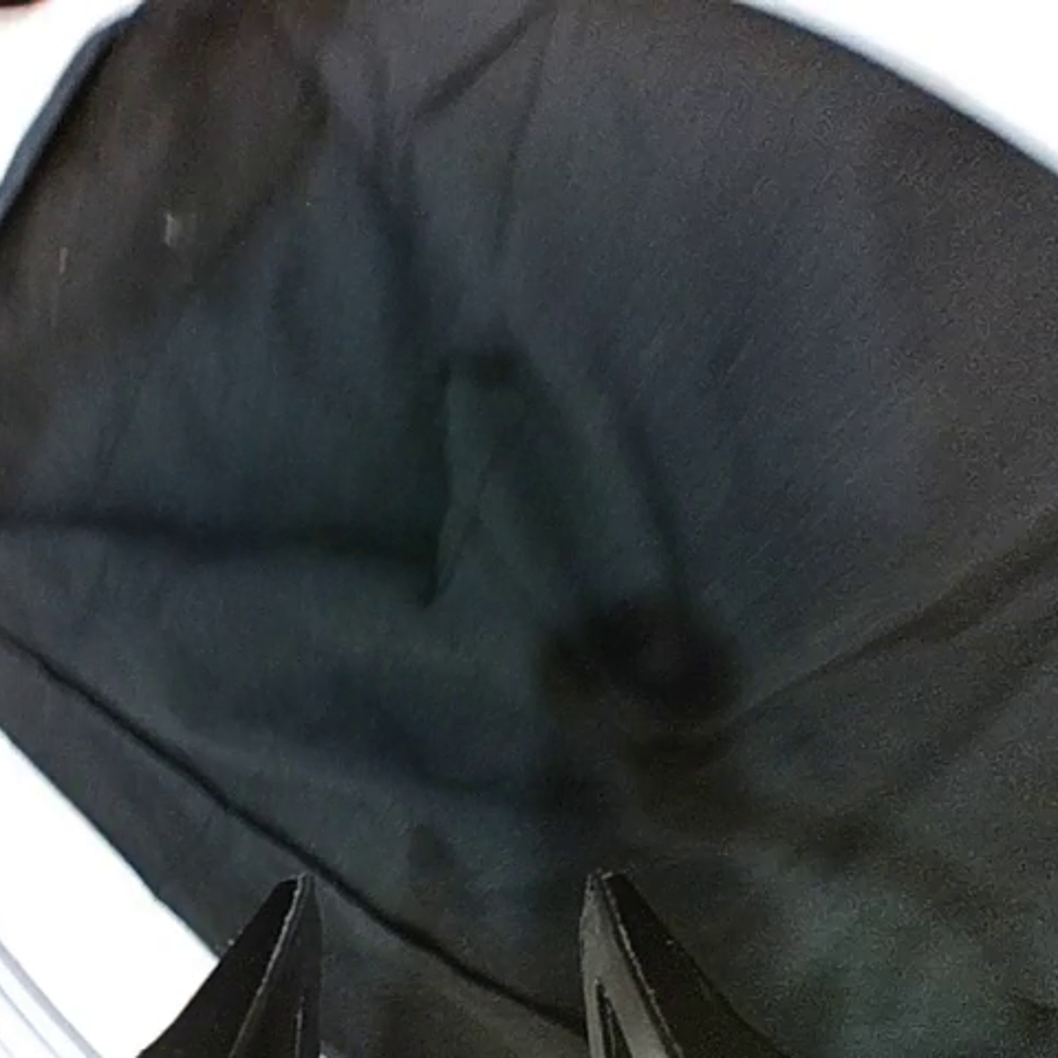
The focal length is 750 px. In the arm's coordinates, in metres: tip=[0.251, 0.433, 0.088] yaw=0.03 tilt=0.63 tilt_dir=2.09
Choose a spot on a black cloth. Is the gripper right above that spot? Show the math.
Black cloth: pixel (378, 342)
Spot straight below the gripper: (545, 801)
Offset right in the picture ≈ -0.037 m
Offset up in the picture ≈ 0.106 m
Picture right, in the arm's axes = (cos(yaw), sin(yaw)) = (cos(0.03), sin(0.03)) = (1.000, 0.030)
Picture up, in the arm's axes = (-sin(yaw), cos(yaw)) = (-0.030, 1.000)
Move = offset right × picture right + offset up × picture up = -0.037 × (1.000, 0.030) + 0.106 × (-0.030, 1.000) = (-0.040, 0.105) m
Goal = tip + move = (0.251, 0.433) + (-0.040, 0.105) = (0.211, 0.538) m
Distance to move = √((-0.040)² + 0.105²) = 0.112 m
Lined up (within 0.02 m)? 0.112 ≥ 0.02, so no
